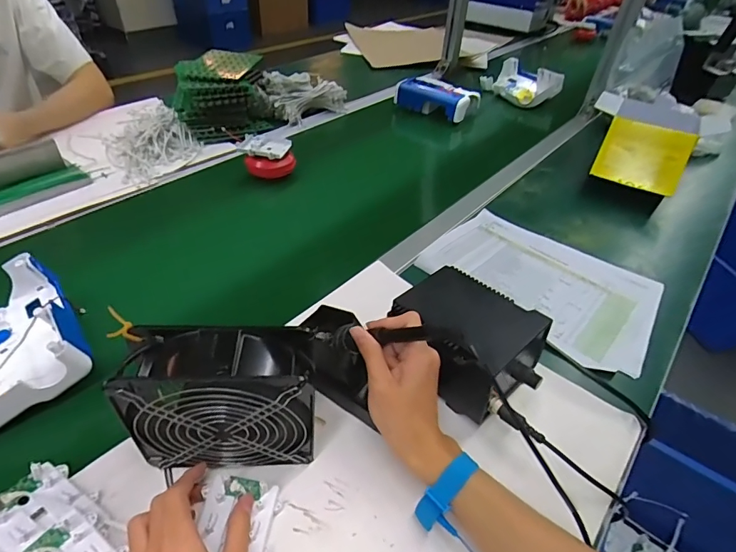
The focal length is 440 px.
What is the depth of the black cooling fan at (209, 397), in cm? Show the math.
Endpoints: (105, 394), (314, 394)
Real size ≈ 18.3 cm
Size in the image = 314 - 105 = 209 px
Depth = focal length · real size / size in the image = 440 · 18.3 / 209 = 38.5 cm
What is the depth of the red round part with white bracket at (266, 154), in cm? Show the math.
Endpoints: (236, 145), (291, 145)
Real size ≈ 10.5 cm
Size in the image = 291 - 236 = 55 px
Depth = focal length · real size / size in the image = 440 · 10.5 / 55 = 84.0 cm
